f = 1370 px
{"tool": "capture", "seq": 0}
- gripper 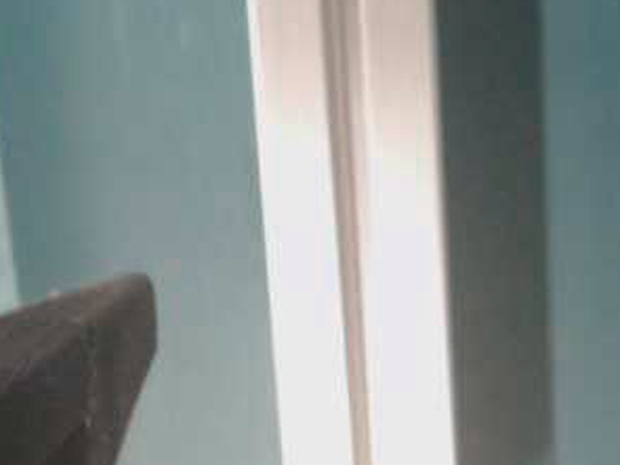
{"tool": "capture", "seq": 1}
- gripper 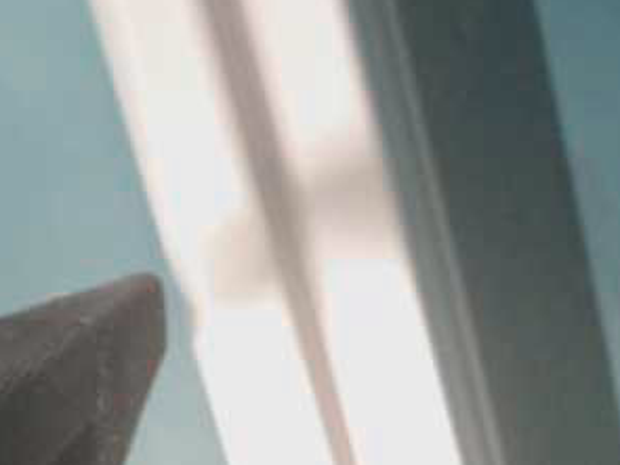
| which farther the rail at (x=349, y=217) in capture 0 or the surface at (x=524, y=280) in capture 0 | The surface at (x=524, y=280) in capture 0. |
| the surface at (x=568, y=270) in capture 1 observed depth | 223 mm. |
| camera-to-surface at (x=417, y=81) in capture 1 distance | 217 mm. |
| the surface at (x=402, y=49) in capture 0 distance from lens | 214 mm. |
